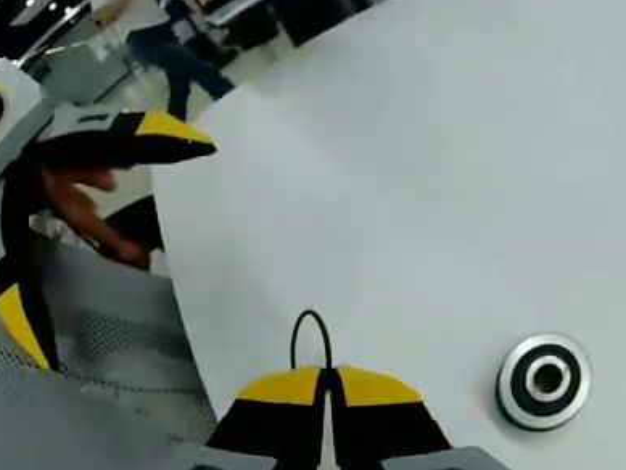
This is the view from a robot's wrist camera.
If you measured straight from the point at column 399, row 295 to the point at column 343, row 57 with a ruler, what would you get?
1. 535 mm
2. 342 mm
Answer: 2
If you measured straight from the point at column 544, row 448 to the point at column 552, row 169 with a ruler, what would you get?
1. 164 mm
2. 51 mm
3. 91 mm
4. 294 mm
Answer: 1
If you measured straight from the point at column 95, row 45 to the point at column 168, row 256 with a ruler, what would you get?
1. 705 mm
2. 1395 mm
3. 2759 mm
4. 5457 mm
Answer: 4
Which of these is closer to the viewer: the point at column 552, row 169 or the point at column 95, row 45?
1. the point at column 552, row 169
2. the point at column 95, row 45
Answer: 1
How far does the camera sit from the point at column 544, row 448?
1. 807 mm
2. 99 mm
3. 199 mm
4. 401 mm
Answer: 2
